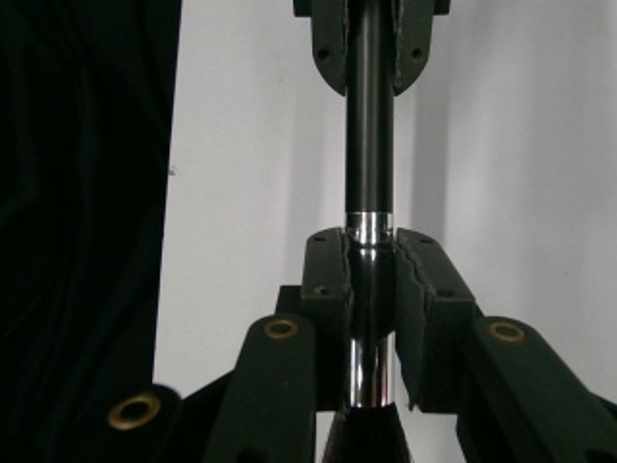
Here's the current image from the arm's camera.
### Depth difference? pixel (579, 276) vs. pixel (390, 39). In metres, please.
Depth difference is 0.054 m.

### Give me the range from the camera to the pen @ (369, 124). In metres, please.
Roughly 0.095 m.

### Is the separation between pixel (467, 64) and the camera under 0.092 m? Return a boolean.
false

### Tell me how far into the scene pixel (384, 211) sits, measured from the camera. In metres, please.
About 0.097 m.

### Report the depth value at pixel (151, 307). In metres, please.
0.267 m from the camera.

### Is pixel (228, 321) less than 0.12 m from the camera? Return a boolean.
false

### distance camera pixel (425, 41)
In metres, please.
Its depth is about 0.094 m.

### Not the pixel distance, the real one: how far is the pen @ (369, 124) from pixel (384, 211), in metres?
Best guess: 0.020 m.

